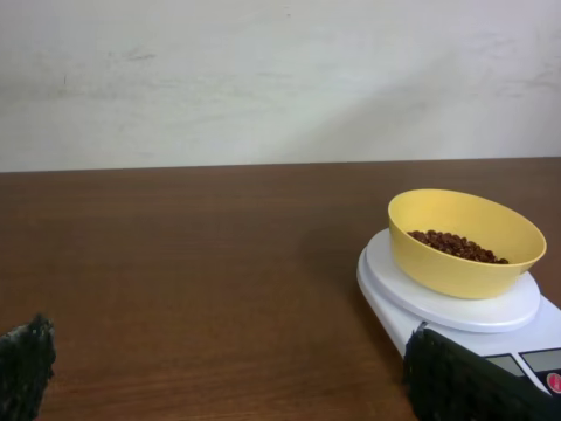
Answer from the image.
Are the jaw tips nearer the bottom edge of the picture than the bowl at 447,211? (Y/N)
Y.
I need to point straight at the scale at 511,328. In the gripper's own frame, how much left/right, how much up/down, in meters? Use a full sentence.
The sideways and vertical offset from the gripper's axis to the scale at 511,328 is 0.214 meters right and 0.137 meters down.
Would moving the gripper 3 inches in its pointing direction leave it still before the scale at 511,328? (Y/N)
Y
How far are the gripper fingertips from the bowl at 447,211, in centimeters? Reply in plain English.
Straight-line range from the fingertips to the bowl at 447,211: 35.1 centimeters.
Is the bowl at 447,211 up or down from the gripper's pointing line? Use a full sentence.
In the end effector's frame, pointing straight at the bowl at 447,211 requires the gripper to move down.
